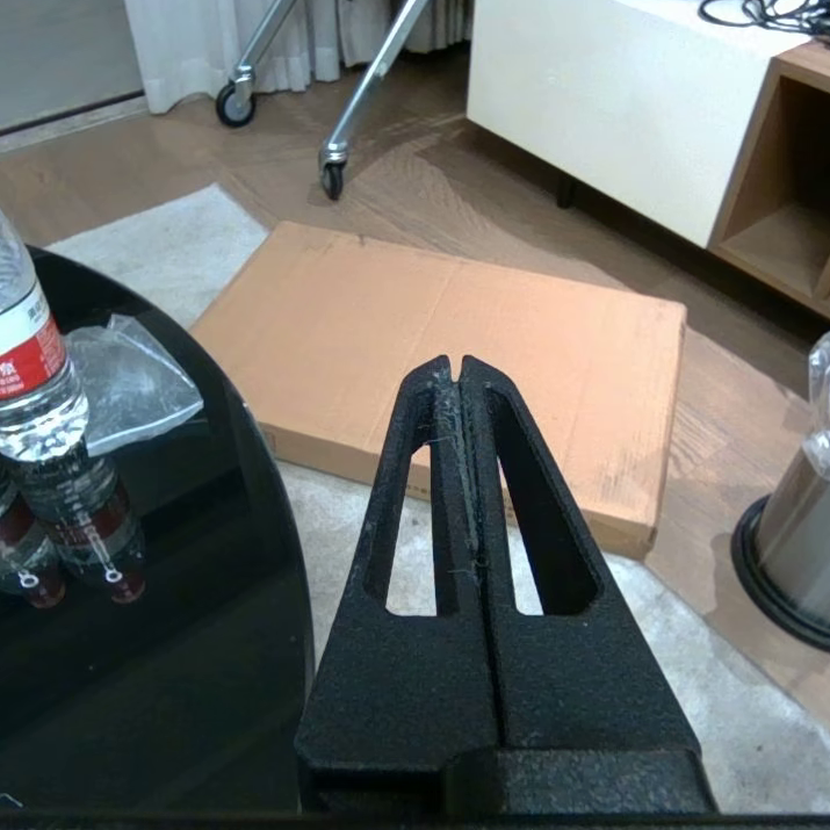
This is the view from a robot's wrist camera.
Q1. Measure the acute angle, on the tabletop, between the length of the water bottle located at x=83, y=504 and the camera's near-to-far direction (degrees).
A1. 40 deg.

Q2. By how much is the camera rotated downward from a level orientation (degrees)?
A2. 44 deg.

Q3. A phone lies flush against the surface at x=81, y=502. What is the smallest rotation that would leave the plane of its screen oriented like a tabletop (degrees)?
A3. 4 deg.

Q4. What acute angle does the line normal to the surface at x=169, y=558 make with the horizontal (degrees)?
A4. 90 deg.

